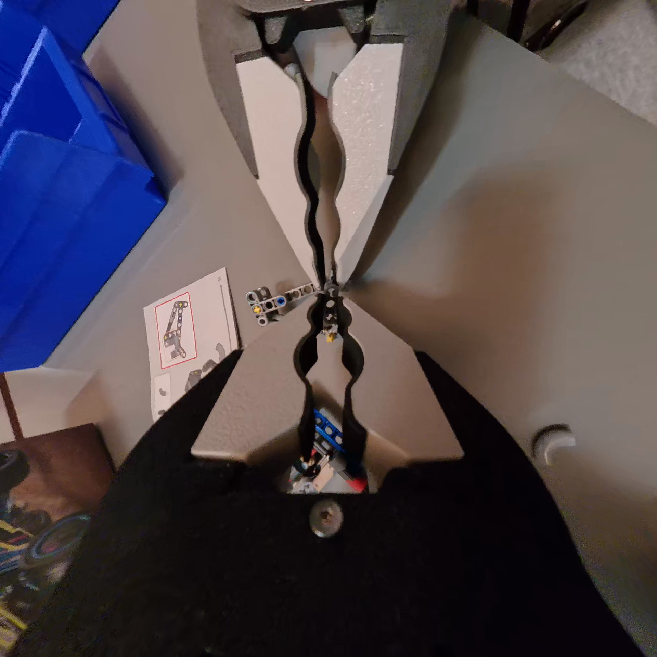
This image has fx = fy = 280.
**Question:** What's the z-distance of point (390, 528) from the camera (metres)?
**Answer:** approximately 0.049 metres

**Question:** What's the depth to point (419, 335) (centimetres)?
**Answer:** approximately 16.6 centimetres

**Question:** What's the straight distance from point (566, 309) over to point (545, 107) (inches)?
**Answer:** approximately 4.3 inches

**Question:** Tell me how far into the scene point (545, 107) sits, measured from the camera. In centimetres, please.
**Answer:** approximately 14.7 centimetres

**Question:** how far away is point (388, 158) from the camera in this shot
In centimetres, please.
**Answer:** approximately 11.5 centimetres

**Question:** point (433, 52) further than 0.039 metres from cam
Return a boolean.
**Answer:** true

